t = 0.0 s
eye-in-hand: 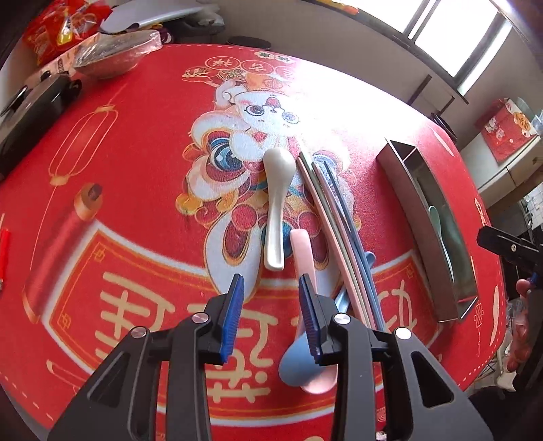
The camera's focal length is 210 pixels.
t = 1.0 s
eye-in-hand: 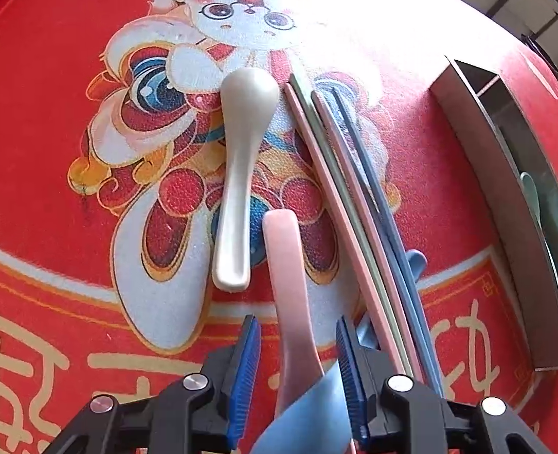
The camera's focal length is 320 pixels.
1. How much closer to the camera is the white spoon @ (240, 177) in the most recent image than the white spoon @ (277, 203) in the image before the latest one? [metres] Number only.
0.039
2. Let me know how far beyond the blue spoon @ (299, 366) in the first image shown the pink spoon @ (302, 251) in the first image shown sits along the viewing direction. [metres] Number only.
0.049
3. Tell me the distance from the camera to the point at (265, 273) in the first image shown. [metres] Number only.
0.176
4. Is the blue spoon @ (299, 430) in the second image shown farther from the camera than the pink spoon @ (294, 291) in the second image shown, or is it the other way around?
pink spoon
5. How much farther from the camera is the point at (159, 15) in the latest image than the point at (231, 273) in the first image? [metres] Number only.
0.032
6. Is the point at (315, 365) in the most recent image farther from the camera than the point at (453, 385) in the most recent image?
No.
